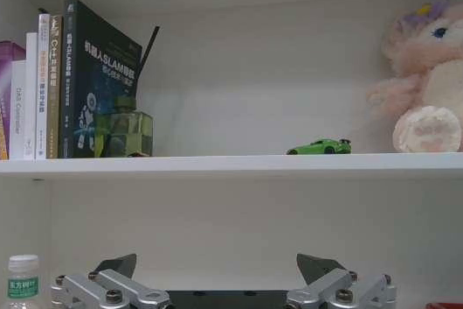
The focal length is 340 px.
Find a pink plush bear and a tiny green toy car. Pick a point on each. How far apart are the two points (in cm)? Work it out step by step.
Pink plush bear: pixel (430, 45), depth ≈ 51.5 cm
Tiny green toy car: pixel (323, 145), depth ≈ 43.6 cm
Gap in the image plane ≈ 24.9 cm
Depth gap = 51.5 - 43.6 = 7.9 cm
Straight-line distance = sqrt(gap in the image plane^2 + depth gap^2) = sqrt(24.9^2 + 7.9^2) = 26.1 cm
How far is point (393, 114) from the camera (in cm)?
52.3
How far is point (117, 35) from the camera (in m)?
0.631
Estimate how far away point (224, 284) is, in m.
0.657
